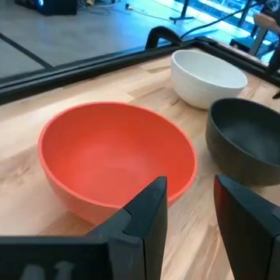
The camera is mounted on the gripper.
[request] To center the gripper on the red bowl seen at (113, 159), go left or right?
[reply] left
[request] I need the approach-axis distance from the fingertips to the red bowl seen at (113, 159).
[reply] 0.184 m
